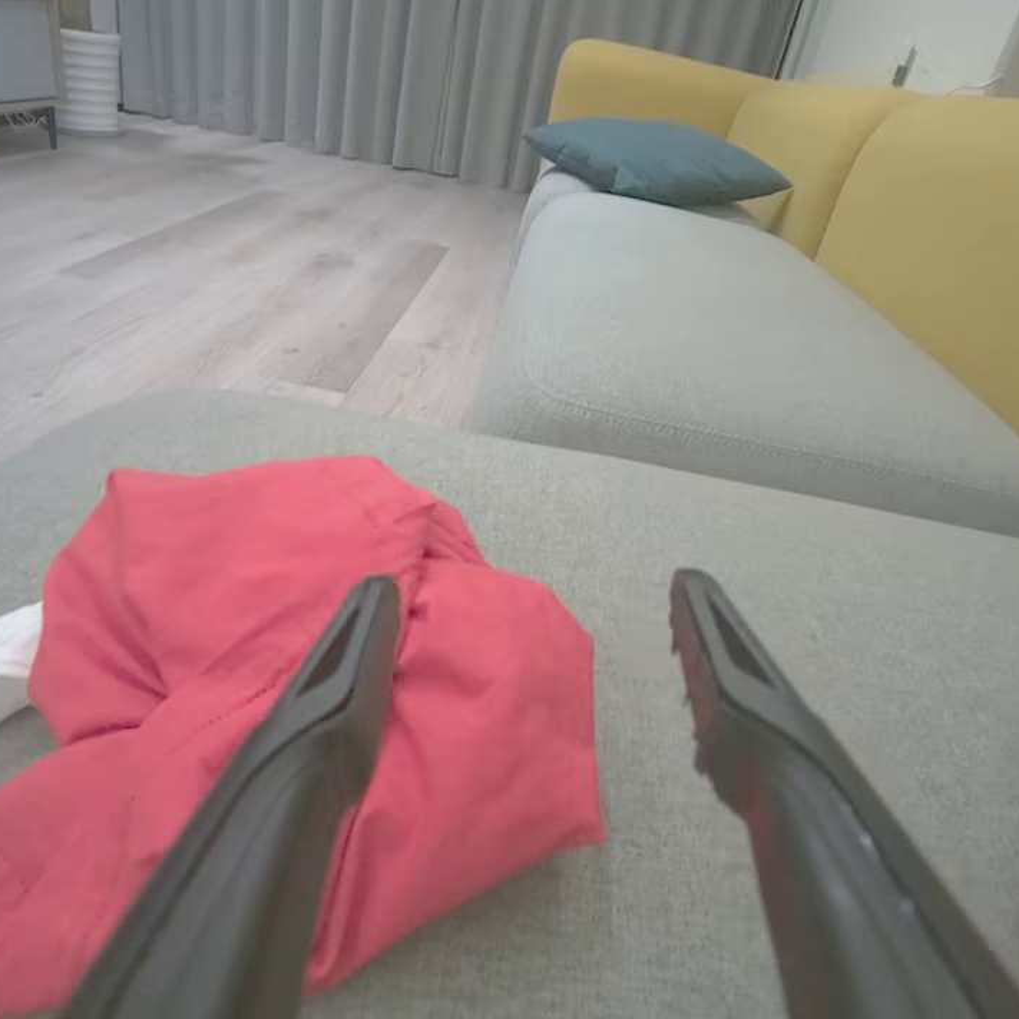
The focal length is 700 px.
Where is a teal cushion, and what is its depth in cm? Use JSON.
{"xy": [667, 164], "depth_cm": 152.1}
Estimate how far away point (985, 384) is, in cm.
85.0
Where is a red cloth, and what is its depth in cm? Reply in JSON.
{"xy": [208, 569], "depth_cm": 20.3}
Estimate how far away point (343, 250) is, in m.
2.009
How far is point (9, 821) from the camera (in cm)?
16.8
